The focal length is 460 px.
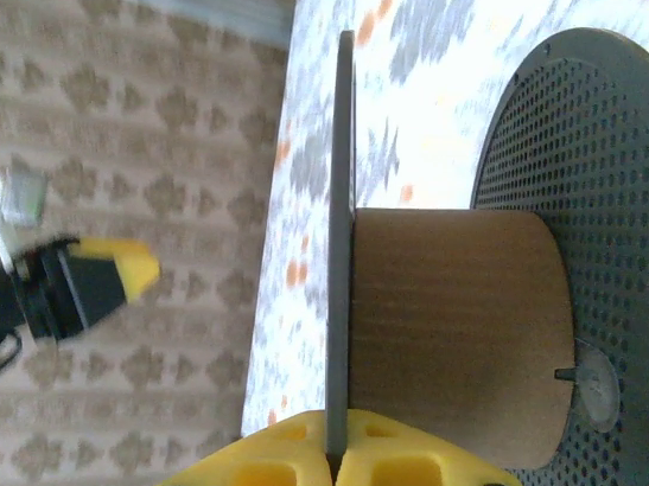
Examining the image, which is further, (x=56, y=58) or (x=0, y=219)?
(x=56, y=58)

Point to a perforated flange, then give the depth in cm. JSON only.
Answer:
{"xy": [621, 151], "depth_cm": 11.5}

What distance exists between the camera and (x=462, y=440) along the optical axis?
127 mm

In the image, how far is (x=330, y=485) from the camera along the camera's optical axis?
63mm

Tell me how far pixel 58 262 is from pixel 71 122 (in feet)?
1.53

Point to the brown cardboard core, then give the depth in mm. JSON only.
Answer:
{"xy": [460, 328], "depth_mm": 129}

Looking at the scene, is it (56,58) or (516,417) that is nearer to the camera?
(516,417)

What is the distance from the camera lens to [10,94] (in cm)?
66.8

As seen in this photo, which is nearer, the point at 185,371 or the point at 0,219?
the point at 0,219

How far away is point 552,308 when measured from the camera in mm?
130

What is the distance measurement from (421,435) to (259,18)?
82.7 centimetres

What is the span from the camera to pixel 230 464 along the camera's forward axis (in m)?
0.07

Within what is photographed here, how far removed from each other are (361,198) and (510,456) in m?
0.34

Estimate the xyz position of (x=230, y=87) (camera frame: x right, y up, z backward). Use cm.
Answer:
(-15.9, 26.4, -79.3)

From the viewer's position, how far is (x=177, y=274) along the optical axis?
2.518 feet

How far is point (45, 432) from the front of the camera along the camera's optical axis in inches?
27.31

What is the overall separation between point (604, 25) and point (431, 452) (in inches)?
10.00

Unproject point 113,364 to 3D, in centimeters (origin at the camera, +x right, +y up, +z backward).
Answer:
(-33.7, -19.4, -73.1)

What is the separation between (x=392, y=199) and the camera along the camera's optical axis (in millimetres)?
407
